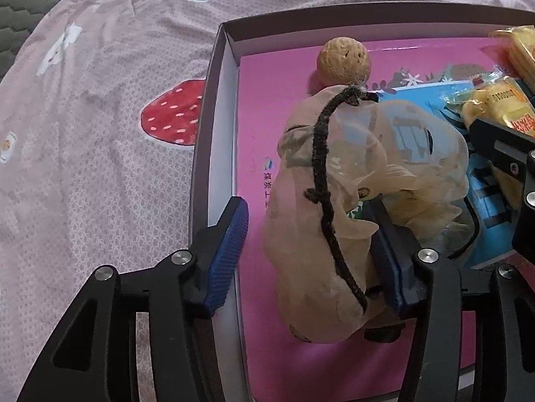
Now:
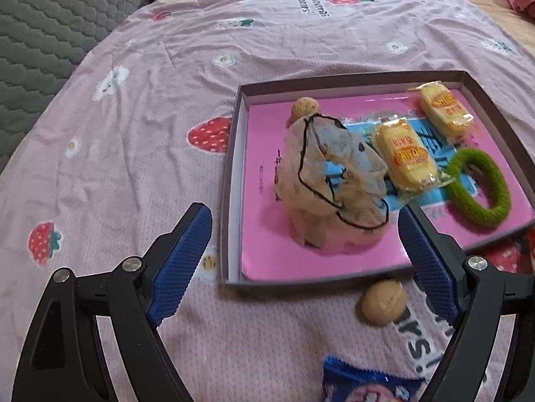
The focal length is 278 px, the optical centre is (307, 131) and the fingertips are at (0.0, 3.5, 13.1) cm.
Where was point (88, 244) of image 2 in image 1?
[25, 308]
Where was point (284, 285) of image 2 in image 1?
out of view
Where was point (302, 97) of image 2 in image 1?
[335, 38]
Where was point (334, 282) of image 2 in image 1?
out of view
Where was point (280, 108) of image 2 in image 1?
[294, 58]
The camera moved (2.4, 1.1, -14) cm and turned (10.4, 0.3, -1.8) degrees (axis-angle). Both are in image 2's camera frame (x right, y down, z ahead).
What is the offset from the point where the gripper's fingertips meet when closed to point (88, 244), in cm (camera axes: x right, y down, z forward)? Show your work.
Match in image 1: (25, 308)
Lens distortion: too large to triangulate
Depth ≈ 19.4 cm
Right of the camera ≈ -21.8 cm
Down from the camera ≈ 11.2 cm
From the fingertips = (right, down, depth) - fingertips = (-21.8, 11.2, 19.4) - (0.0, 3.5, 13.1) = (-21.8, 7.7, 6.3) cm
Between the fingers? no
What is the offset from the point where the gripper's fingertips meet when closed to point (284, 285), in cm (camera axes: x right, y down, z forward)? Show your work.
Match in image 1: out of view, so can't triangulate
Depth ≈ 17.1 cm
Right of the camera ≈ -1.6 cm
Down from the camera ≈ 10.7 cm
From the fingertips = (right, down, depth) - fingertips = (-1.6, 10.7, 17.1) - (0.0, 3.5, 13.1) = (-1.6, 7.2, 4.0) cm
Between the fingers? no
